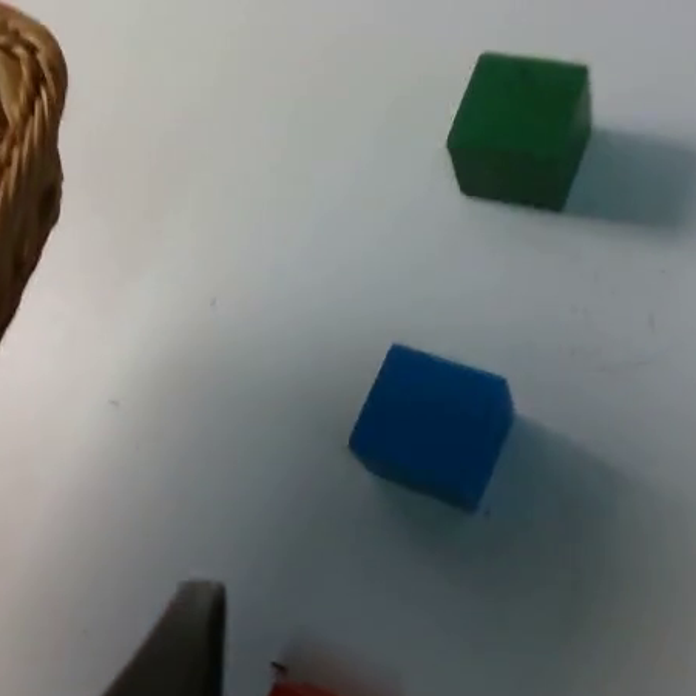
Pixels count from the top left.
the blue cube near [435, 420] real width (mm)	60
the green cube near [520, 130] physical width (mm)	65
spatial distance the green cube near [520, 130] to the blue cube near [435, 420] (mm)	139
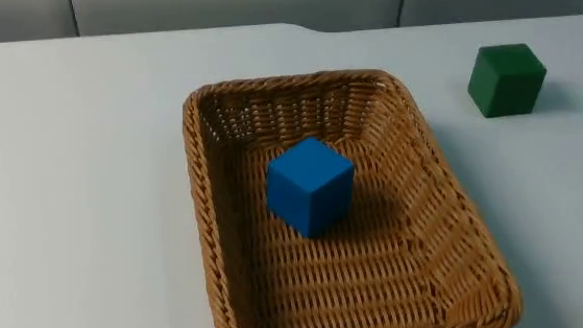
spatial distance the blue cube near [310, 179] to the green cube near [507, 74] (mm)	254
